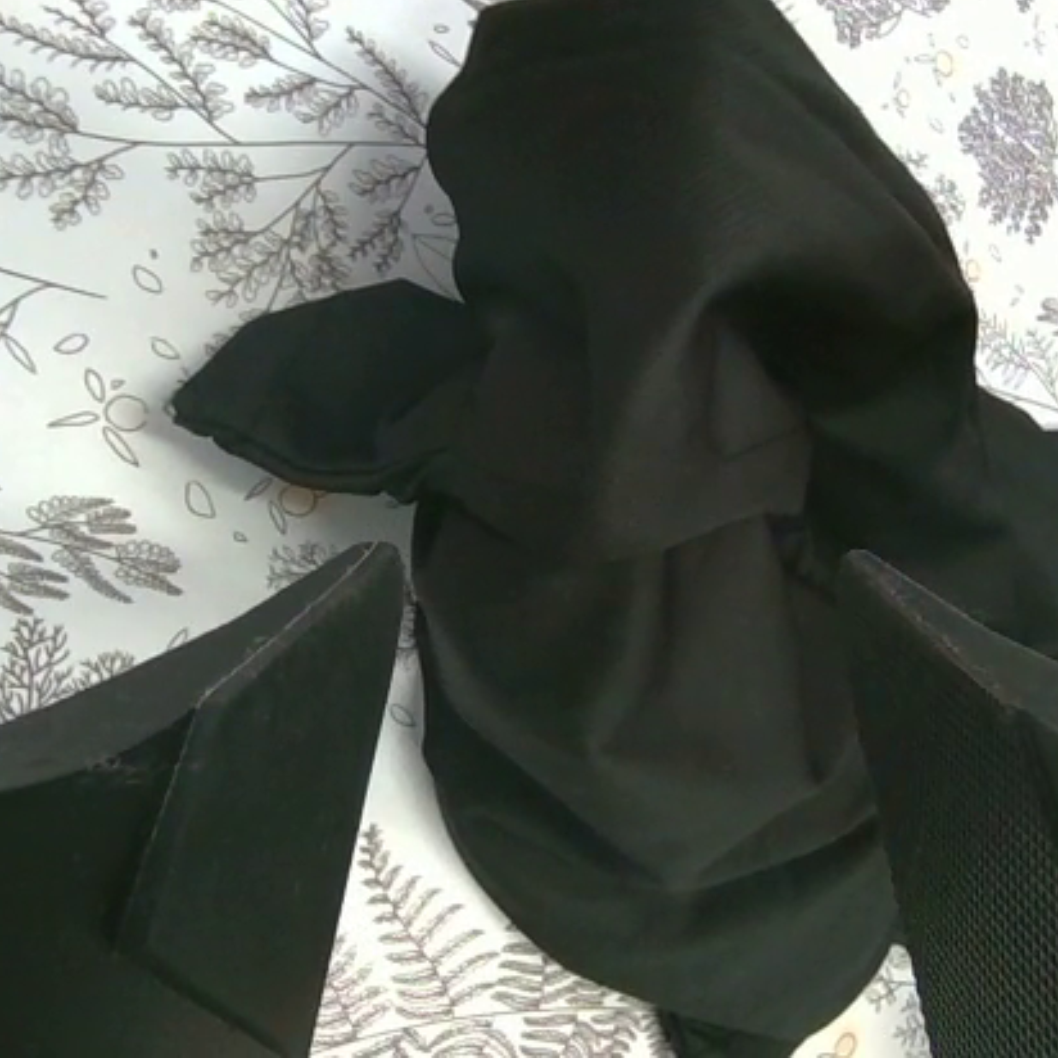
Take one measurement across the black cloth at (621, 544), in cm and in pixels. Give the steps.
Real span ≈ 15.9 cm
Edges: (429, 704), (958, 265)
Apparent span = √((958 - 429)² + (704 - 265)²) = 687 px
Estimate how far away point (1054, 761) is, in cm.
7.5
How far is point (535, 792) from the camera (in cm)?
23.2
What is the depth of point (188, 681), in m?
0.092
